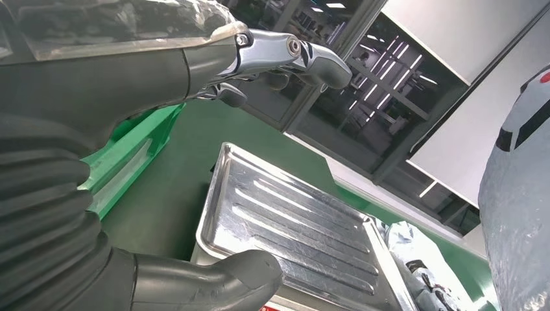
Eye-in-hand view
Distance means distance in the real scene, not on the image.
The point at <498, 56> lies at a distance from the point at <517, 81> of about 0.3m.
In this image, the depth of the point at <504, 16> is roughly 2.5m.
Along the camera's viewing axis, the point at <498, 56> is 2.6m out.
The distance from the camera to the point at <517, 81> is 2.7m.
